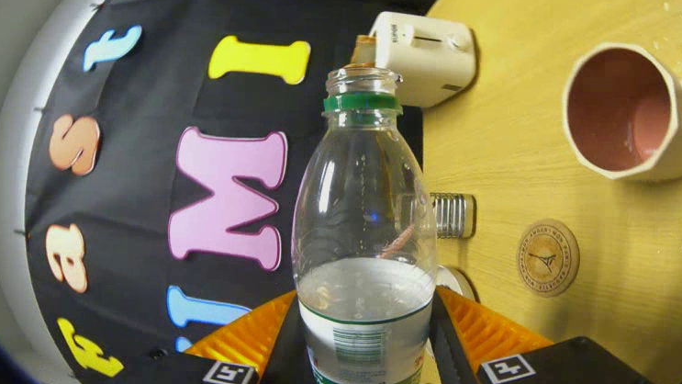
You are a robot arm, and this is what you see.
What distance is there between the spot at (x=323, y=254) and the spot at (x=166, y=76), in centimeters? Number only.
89
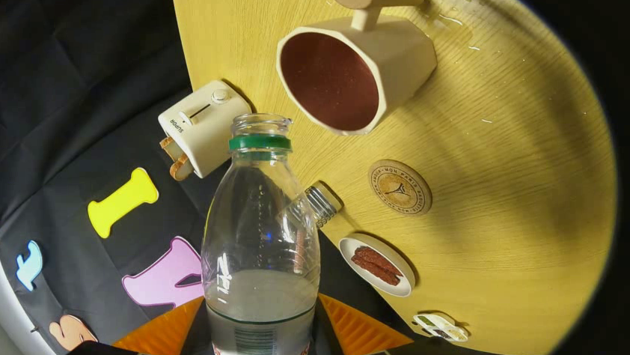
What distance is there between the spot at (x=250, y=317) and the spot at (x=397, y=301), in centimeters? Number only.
63
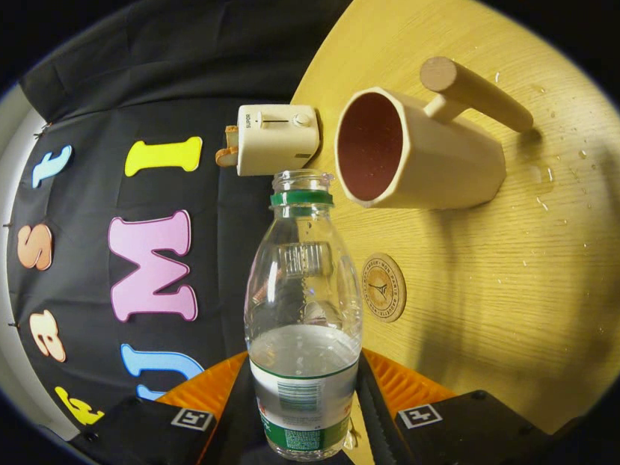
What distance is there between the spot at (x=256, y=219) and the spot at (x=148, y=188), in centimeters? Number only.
39
